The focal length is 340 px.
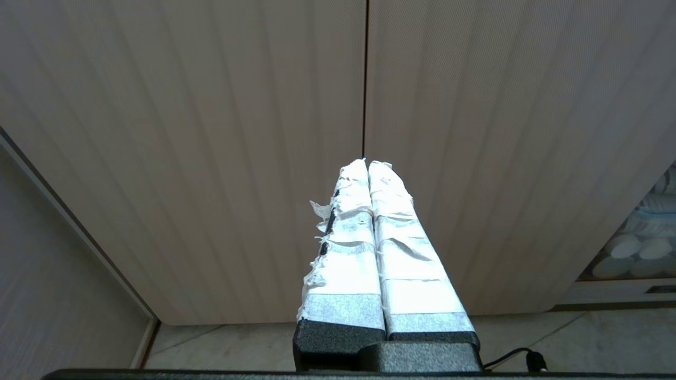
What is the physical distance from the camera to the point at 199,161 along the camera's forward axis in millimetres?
436

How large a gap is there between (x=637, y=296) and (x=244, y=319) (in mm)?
856

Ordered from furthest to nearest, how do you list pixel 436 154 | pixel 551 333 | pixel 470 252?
pixel 551 333, pixel 470 252, pixel 436 154

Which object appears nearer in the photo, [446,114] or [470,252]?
[446,114]

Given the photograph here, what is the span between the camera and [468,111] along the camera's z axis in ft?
1.293

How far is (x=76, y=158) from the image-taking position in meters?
0.432

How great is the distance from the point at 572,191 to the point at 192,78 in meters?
0.524

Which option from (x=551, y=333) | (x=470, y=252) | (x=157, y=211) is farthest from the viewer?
(x=551, y=333)

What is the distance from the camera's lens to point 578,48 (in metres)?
0.346

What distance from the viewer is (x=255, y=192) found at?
47.4 cm

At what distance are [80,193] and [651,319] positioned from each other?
1152mm

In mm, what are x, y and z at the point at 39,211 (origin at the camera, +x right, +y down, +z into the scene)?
(-443, 27, 509)

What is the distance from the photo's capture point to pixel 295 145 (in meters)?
0.420

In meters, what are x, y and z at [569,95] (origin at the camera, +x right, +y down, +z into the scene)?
(0.263, -0.112, 0.383)

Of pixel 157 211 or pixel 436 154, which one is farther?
pixel 157 211

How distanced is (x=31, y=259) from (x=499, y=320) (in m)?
0.889

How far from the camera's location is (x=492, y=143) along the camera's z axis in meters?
0.428

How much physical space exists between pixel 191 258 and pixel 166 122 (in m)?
0.269

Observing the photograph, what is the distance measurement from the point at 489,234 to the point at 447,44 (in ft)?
1.095

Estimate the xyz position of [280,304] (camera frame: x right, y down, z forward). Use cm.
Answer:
(-11.3, 22.3, 69.4)

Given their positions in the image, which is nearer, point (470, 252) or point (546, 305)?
point (470, 252)

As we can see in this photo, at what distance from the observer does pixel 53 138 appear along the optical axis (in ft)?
1.348

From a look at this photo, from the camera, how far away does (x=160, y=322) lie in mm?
802
